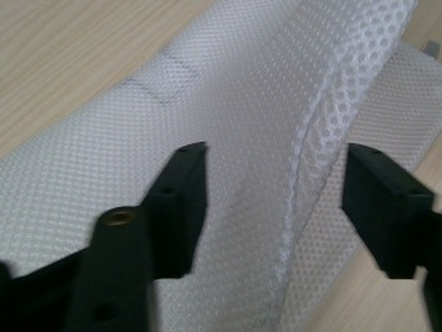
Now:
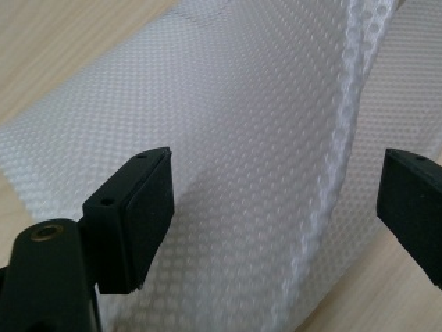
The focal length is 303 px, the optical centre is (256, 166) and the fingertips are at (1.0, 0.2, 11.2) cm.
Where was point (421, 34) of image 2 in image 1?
[358, 116]
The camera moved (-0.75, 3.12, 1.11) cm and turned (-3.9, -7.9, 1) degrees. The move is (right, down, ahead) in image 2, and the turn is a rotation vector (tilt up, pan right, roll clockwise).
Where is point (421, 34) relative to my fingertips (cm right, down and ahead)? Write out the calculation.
Match in image 1: (358, 116)
Lens distortion: small
With the camera's turn undone = (358, 116) rotated by (3.9, 7.9, -1) degrees = (408, 89)
Disparity in y = 89 - 34 = 55 px
Pixels from centre = 89 - 166 = -77 px
Depth = (focal length * move down - pixels from centre * move ahead) / disparity = (303 * 3.12 - (-77) * 1.11) / 55 = (945.36 - (-85.47)) / 55 = 1030.83 / 55 = 18.7 cm
Right of the camera: about 10.4 cm
Down from the camera: about -8.3 cm
Offset = (right, down, depth) - fingertips = (10.4, -8.3, 18.7) - (1.0, 0.2, 11.2) = (9.4, -8.5, 7.5) cm
Between the fingers? no
